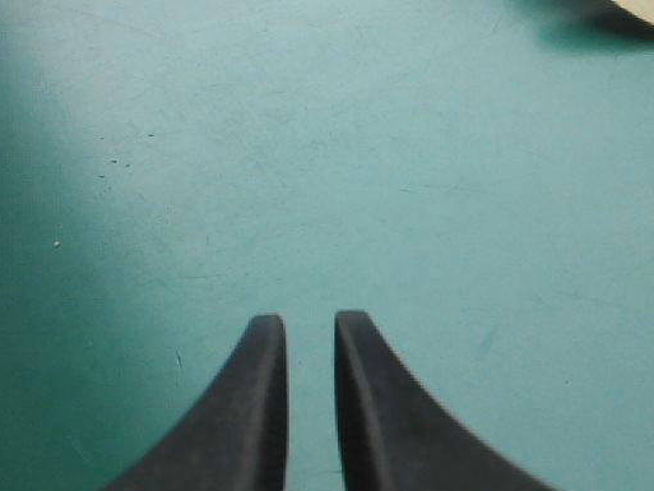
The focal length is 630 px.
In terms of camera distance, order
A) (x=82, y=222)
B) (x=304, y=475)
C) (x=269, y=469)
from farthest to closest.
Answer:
(x=82, y=222) → (x=304, y=475) → (x=269, y=469)

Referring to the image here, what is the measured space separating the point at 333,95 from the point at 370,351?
1.082 feet

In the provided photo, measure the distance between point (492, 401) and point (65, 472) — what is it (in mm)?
182

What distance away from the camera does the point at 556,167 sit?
35.9 centimetres

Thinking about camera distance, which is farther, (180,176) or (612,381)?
(180,176)

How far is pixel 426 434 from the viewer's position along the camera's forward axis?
3.10 inches

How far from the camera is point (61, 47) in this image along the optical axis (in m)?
0.460

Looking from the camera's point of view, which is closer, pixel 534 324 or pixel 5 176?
pixel 534 324

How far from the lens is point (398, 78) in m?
0.415

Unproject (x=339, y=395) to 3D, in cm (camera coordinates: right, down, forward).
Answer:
(0.2, 2.5, 10.9)

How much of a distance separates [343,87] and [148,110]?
13.1 cm

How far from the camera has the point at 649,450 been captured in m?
0.264

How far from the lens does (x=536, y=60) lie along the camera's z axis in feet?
1.373

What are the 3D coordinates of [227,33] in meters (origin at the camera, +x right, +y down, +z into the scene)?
(-0.074, -0.159, 0.460)

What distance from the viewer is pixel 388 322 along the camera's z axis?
30.5 centimetres

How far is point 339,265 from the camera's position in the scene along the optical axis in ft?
1.067

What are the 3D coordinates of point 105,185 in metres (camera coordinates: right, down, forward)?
(-0.132, -0.036, 0.370)

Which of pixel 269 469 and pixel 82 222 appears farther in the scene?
pixel 82 222

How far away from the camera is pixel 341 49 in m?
0.439

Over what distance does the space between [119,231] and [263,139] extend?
4.06 inches

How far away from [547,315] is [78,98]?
0.325 meters

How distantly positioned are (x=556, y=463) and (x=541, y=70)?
9.98 inches

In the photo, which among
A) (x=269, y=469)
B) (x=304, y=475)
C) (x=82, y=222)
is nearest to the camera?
(x=269, y=469)
